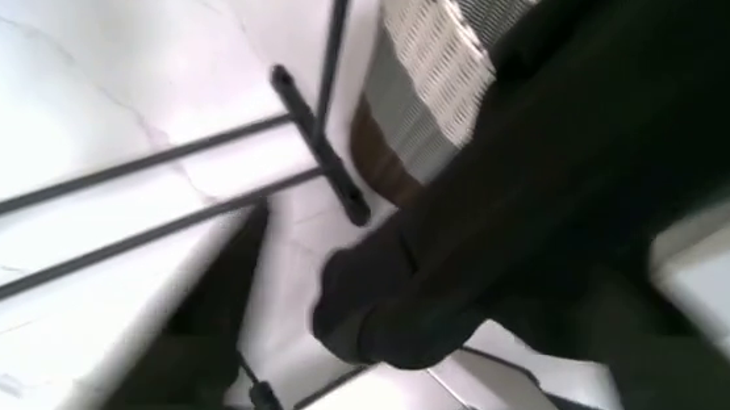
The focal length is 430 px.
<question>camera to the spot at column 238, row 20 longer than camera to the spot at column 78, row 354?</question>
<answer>Yep</answer>
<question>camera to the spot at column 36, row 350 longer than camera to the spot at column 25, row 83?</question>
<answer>Nope</answer>
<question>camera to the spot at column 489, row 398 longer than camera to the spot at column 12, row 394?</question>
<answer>Nope</answer>
